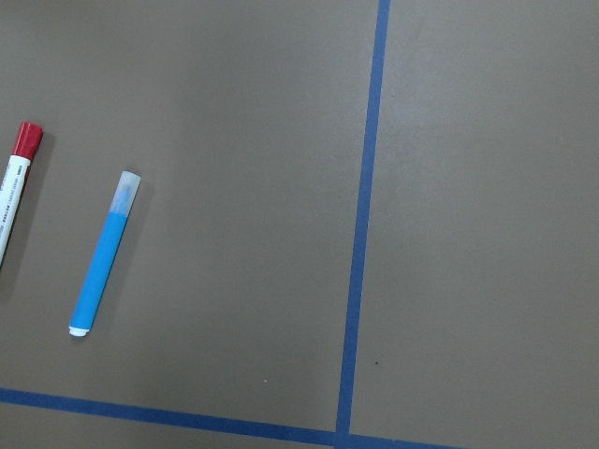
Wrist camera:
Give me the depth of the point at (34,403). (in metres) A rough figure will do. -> 0.33 metres
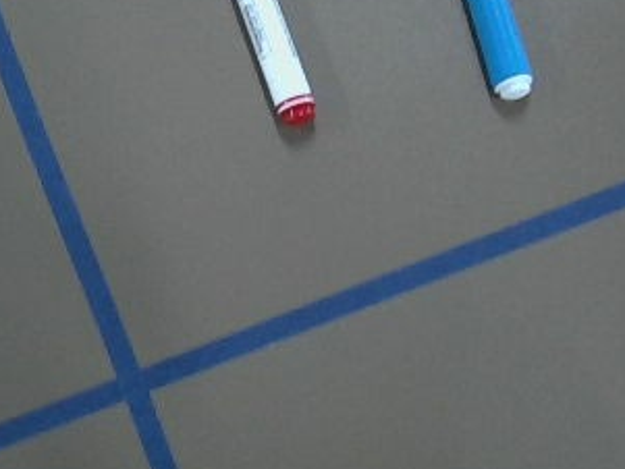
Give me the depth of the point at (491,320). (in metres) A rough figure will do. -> 0.38 metres
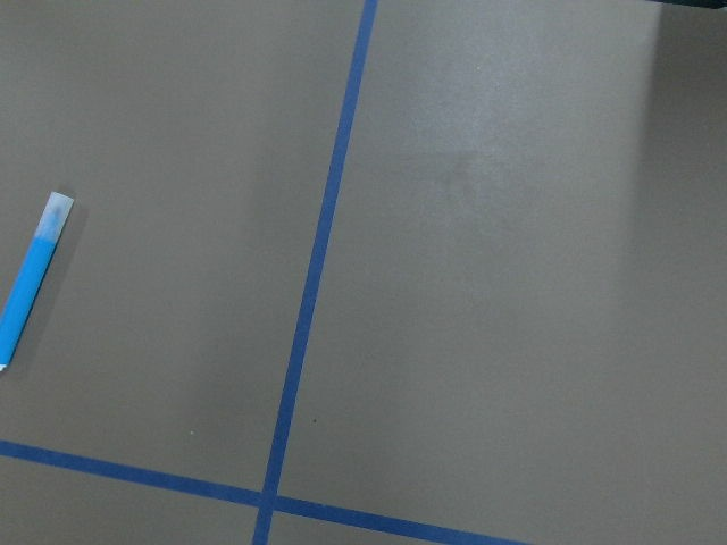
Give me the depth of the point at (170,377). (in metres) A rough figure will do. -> 0.37 metres
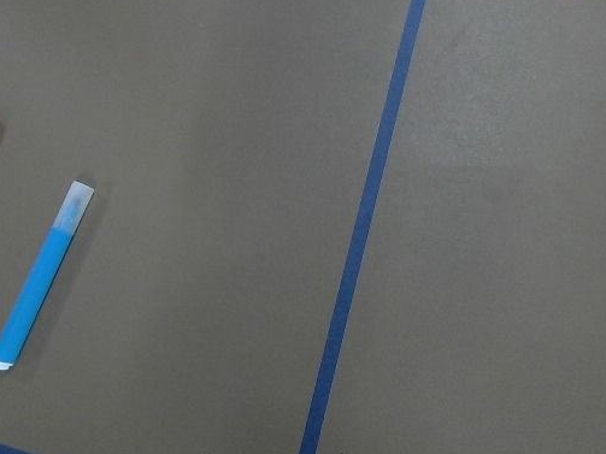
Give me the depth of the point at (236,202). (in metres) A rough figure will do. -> 0.38 metres
